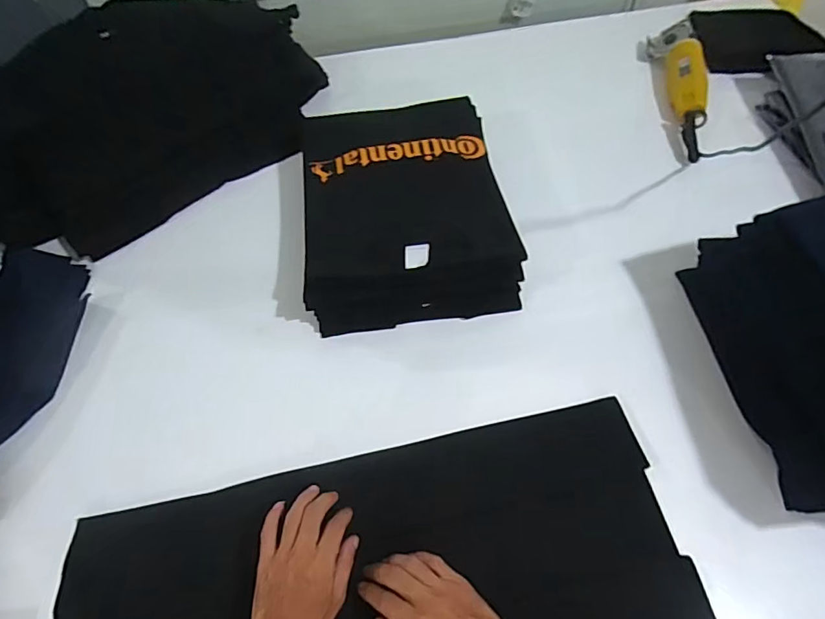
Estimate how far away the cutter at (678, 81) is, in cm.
92.3
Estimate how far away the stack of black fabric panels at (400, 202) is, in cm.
75.1
